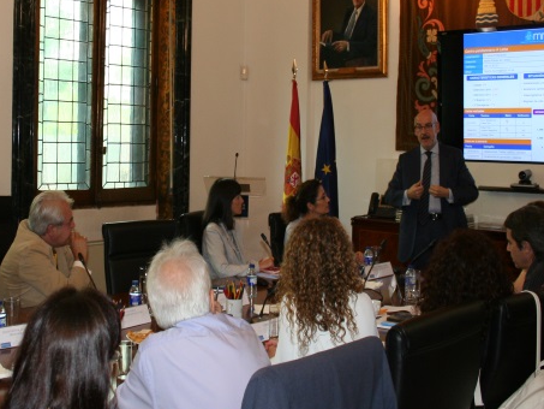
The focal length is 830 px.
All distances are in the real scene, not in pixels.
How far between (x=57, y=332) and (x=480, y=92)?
16.5ft

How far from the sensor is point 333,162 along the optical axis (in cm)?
694

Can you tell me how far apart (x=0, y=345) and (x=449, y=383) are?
1.48 metres

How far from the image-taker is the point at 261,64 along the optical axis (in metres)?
7.54

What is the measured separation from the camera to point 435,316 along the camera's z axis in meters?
2.25

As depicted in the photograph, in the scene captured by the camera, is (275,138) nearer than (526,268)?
No

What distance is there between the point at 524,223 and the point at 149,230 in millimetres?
1912

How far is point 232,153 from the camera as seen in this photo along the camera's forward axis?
7573 mm

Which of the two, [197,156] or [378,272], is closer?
[378,272]

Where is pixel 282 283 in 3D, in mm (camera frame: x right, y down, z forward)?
(33, 251, 2672)

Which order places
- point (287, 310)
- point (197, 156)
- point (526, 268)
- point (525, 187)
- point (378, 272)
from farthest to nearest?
point (197, 156) > point (525, 187) > point (378, 272) > point (526, 268) > point (287, 310)

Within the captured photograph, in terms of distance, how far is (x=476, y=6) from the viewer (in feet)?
20.4

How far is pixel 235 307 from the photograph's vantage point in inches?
132

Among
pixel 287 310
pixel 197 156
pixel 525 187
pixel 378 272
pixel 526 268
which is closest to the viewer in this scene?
pixel 287 310

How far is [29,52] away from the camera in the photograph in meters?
5.87

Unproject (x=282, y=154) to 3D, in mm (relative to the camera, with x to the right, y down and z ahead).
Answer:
(96, -454, 7518)

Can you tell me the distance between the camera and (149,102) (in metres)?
7.07

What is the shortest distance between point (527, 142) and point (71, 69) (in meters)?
3.47

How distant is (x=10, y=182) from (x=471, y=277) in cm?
391

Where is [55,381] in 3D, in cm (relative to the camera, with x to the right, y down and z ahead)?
(-41, 33, 155)

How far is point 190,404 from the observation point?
6.55 ft

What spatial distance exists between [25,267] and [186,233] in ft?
4.34

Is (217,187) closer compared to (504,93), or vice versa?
(217,187)
